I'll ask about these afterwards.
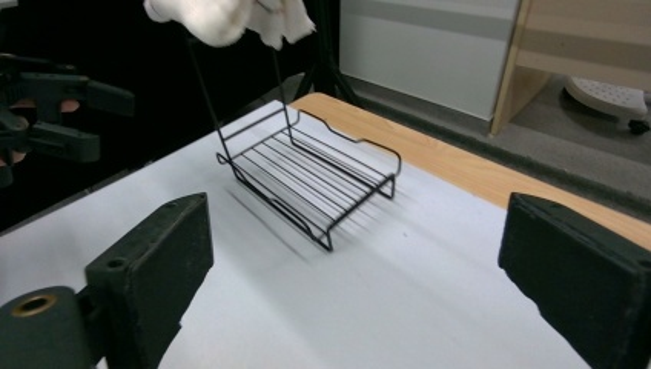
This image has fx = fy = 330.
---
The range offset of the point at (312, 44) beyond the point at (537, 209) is 1.439 meters.
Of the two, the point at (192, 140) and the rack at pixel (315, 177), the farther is the point at (192, 140).
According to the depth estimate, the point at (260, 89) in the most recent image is 1.791 meters from the camera.
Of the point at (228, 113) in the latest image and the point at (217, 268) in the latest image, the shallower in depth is the point at (217, 268) in the latest image.
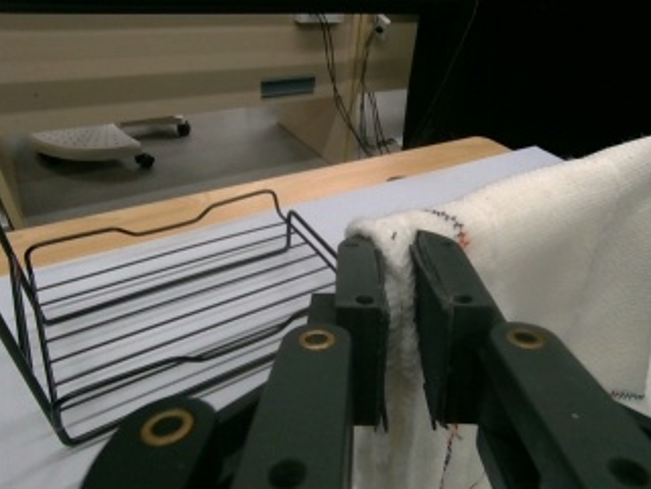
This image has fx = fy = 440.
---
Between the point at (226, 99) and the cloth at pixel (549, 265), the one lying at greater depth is the point at (226, 99).
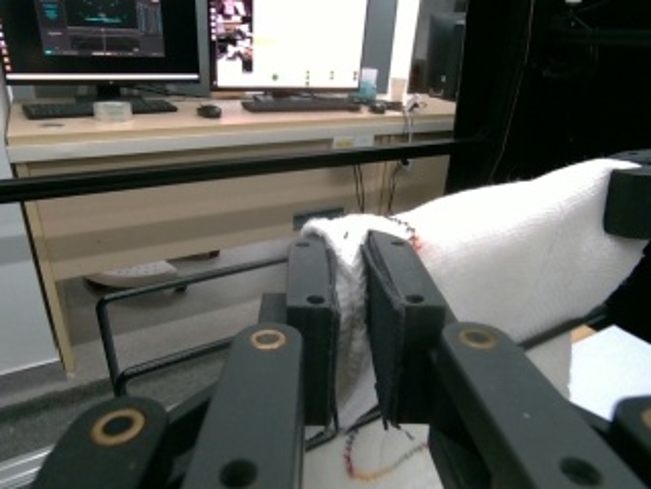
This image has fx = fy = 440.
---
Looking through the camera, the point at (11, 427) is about 1.140 meters away.
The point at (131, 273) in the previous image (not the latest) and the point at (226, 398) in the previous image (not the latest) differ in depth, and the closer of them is the point at (226, 398) in the previous image (not the latest).
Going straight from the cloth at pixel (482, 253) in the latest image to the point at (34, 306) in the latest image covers 1.371 meters.
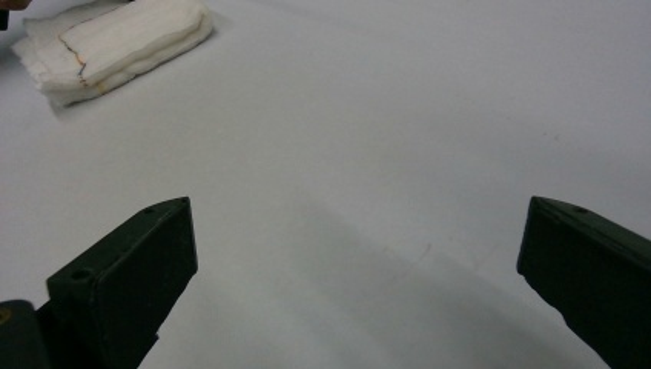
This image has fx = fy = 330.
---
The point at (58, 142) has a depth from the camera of 0.228 meters.
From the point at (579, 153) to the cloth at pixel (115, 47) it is 0.307 meters.
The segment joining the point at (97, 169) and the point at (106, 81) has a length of 0.083 meters.
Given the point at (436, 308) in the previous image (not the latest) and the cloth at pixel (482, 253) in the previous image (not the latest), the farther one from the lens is the cloth at pixel (482, 253) in the previous image (not the latest).
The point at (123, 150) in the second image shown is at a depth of 1.701 meters.
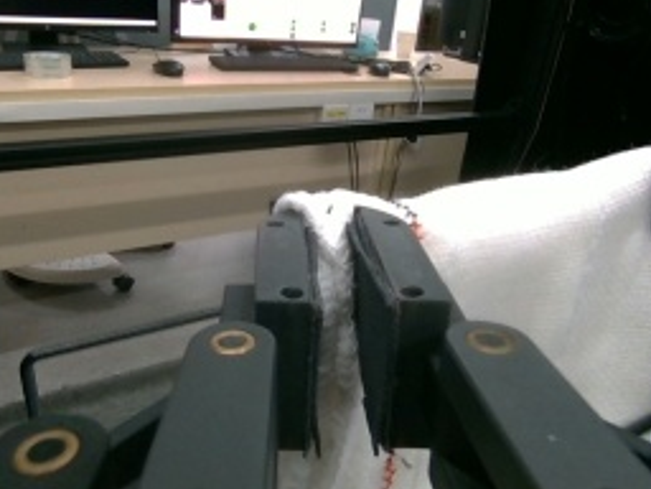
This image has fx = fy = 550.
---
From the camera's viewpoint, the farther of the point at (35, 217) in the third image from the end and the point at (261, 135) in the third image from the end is the point at (261, 135) in the third image from the end.
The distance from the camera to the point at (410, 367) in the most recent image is 0.079 meters.
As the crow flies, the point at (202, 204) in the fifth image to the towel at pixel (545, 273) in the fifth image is 1.356 meters.
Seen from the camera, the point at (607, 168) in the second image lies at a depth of 0.124 meters.
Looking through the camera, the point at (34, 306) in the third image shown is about 1.183 meters away.
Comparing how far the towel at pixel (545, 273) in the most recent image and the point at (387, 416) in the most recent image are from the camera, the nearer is the point at (387, 416) in the most recent image.
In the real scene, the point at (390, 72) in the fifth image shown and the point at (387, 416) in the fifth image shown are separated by 1.670 meters, point to point.
